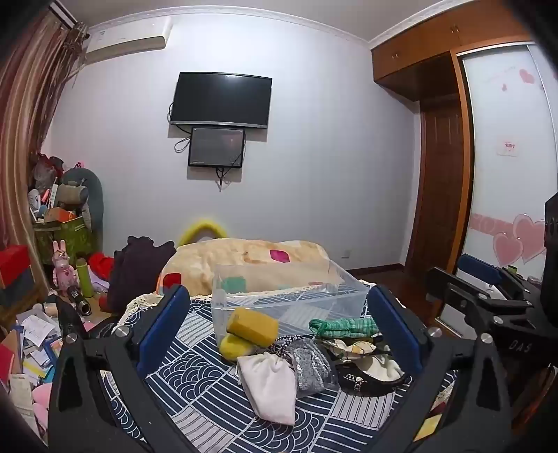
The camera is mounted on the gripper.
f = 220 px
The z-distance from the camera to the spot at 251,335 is 0.8 feet.
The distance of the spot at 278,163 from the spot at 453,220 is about 5.7 feet.
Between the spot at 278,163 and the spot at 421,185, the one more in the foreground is the spot at 278,163.
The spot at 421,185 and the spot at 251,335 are 8.0 feet apart.
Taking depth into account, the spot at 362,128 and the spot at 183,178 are 5.3 feet apart.
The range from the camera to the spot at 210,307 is 1.3 feet.
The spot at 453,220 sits 5.1 feet from the camera.
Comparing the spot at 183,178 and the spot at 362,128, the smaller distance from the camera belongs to the spot at 183,178.
